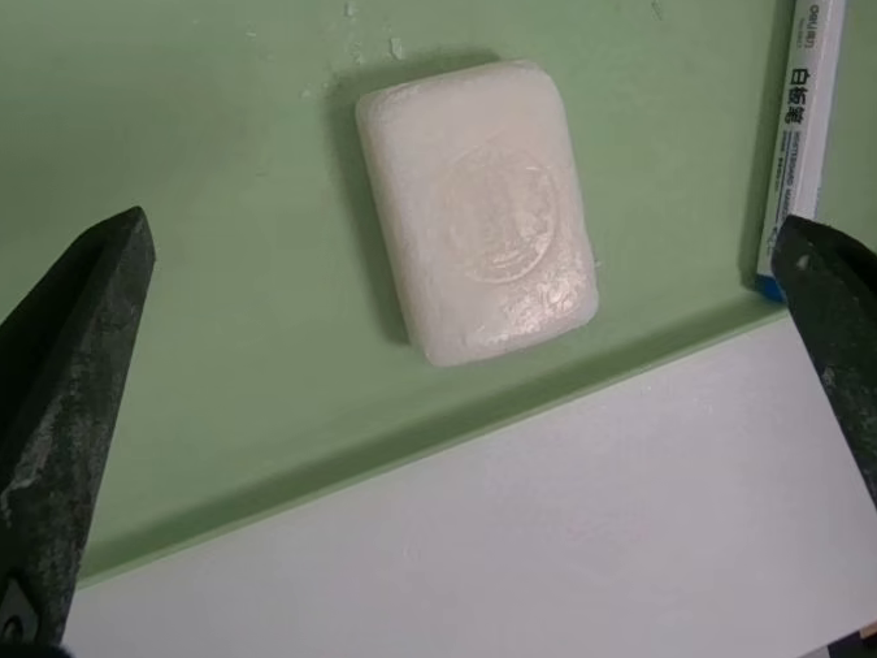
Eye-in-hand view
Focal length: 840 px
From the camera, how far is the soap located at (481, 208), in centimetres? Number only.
24.8
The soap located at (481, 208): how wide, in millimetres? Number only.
61
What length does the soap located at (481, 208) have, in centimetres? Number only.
8.6
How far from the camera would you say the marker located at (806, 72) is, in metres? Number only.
0.279
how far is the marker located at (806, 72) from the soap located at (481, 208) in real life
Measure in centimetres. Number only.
12.6
